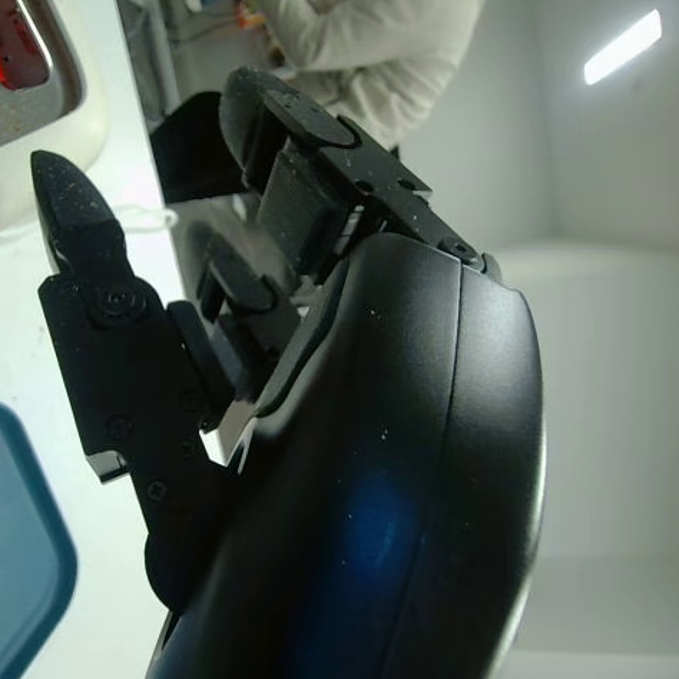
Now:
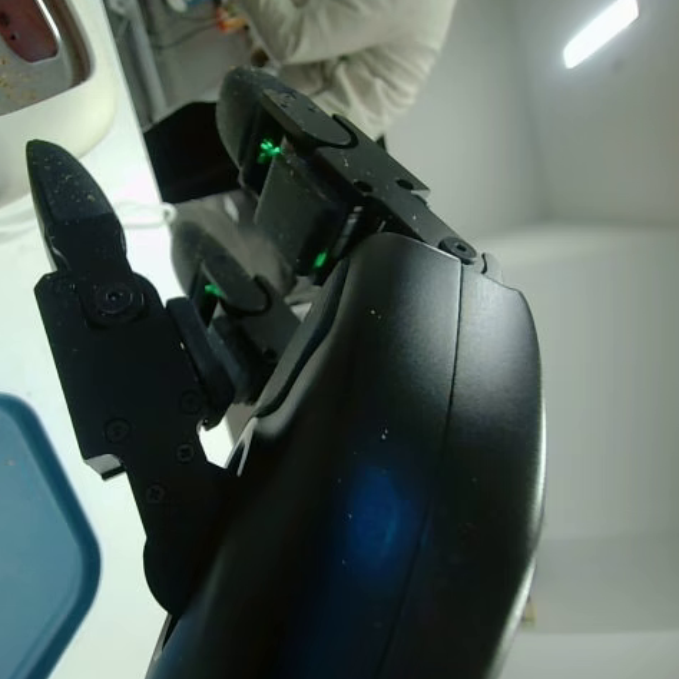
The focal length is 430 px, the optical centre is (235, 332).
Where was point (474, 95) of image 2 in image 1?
[491, 107]
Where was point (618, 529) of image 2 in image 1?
[607, 550]
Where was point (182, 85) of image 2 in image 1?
[197, 78]
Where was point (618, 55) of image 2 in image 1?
[638, 75]
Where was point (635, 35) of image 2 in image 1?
[657, 55]
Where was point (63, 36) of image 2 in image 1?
[56, 60]
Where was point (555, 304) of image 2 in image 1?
[558, 322]
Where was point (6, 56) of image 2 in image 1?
out of view
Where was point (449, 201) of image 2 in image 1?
[458, 212]
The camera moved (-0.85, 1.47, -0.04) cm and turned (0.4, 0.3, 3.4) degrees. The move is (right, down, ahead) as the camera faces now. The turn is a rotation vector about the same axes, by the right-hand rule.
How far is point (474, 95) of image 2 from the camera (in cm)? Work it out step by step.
In image 1: (491, 107)
Lens distortion: small
With the camera's turn undone = (491, 107) rotated by (-0.4, -0.3, -3.4) degrees = (473, 97)
Parallax in y = 97 - 95 = 2 px, too small to triangulate
Depth by eye ~ 291.0 cm
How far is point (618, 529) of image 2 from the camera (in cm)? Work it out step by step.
In image 1: (607, 550)
Lens distortion: too large to triangulate
Depth by eye ~ 284.8 cm
